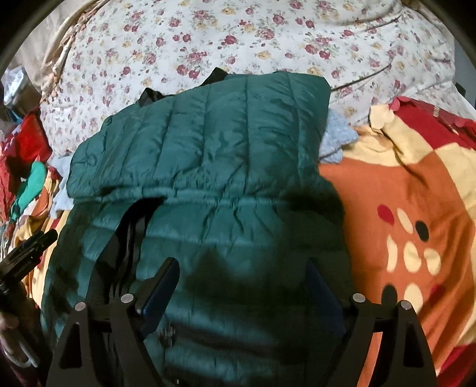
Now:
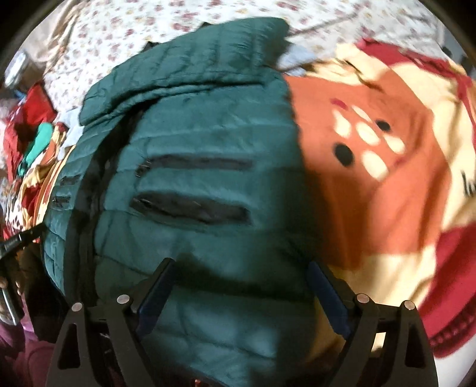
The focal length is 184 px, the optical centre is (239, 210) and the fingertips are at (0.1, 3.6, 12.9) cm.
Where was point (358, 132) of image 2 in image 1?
[404, 259]
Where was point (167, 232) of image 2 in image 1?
out of view
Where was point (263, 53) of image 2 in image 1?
[308, 144]
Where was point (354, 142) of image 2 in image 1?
[400, 277]
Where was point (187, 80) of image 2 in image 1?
[204, 188]
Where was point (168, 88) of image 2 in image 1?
[176, 190]
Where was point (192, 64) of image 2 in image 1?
[209, 155]
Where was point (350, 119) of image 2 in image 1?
[397, 239]
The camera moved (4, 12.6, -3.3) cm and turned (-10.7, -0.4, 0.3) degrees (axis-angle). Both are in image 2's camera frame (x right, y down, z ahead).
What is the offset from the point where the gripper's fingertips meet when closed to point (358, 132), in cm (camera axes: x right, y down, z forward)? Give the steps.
Match in image 1: (404, 259)
Lens distortion: too large to triangulate
Estimated depth ≈ 18.1 cm
Right of the camera ≈ 15.0 cm
Down from the camera ≈ -9.9 cm
Offset = (right, down, depth) - fingertips = (15.0, -9.9, 18.1) - (0.1, 3.6, 12.9) = (14.9, -13.5, 5.2) cm
Between the fingers? no
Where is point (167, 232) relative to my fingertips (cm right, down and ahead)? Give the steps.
Match in image 1: out of view, so can't triangulate
Estimated depth ≈ 14.0 cm
Right of the camera ≈ -5.8 cm
Down from the camera ≈ 1.8 cm
Offset = (right, down, depth) - fingertips = (-5.8, 1.8, 14.0) - (0.1, 3.6, 12.9) = (-5.9, -1.8, 1.1) cm
Between the fingers? no
